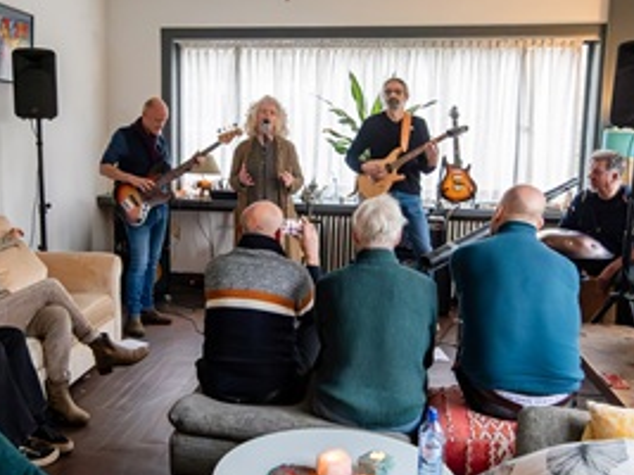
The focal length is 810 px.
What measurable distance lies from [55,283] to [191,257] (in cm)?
303

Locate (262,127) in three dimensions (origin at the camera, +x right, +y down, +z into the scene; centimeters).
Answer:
(-39, -76, 564)

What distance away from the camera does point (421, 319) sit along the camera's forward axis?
8.52 ft

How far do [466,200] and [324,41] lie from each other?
1.81 metres

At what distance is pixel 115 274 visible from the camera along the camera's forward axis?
4.63 metres

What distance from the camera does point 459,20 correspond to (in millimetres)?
6685

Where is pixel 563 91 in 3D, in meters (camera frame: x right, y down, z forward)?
(1.96, -1.16, 6.73)

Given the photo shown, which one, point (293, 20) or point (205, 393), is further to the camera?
point (293, 20)

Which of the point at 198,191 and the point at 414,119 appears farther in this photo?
the point at 198,191

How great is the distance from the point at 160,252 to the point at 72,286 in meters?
1.48

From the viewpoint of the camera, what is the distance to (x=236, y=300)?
8.91ft

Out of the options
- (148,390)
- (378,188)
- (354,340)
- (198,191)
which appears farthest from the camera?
(198,191)

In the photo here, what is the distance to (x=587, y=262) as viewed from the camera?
4.99 meters

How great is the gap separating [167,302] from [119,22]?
2.49 m

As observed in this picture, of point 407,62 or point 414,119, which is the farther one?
point 407,62

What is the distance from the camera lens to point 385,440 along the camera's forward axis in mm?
2436

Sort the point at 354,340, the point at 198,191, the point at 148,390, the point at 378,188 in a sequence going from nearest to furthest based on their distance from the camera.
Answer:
the point at 354,340, the point at 148,390, the point at 378,188, the point at 198,191

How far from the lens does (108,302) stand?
14.6ft

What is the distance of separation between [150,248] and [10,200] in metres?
0.99

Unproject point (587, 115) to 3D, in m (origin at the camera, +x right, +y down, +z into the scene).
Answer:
(2.13, -0.96, 6.68)

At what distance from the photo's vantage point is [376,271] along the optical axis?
8.42 feet

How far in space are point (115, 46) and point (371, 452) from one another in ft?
18.1

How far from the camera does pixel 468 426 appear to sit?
8.34 feet
